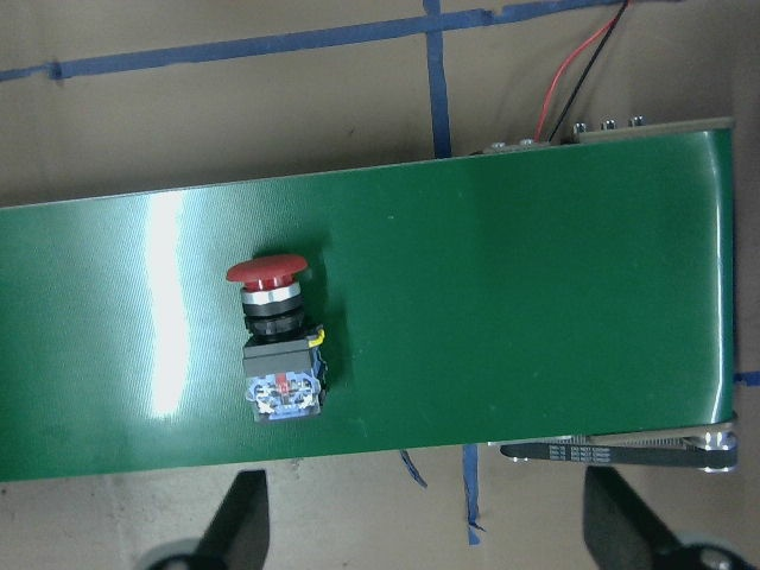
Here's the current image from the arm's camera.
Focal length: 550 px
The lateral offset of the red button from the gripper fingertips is 0.067 m left.
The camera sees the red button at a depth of 0.256 m.
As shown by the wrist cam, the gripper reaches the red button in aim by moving up.
